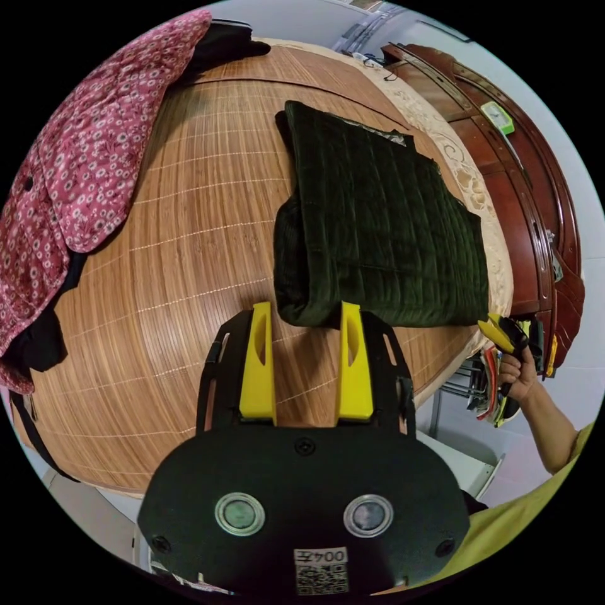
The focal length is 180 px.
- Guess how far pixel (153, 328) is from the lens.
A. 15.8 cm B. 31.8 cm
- A.
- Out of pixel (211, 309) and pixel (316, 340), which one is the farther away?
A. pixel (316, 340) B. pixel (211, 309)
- A.
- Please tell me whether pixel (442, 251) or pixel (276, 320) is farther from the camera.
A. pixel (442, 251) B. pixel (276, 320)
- A.
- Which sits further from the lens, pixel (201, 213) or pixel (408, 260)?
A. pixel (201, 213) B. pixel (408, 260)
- B.
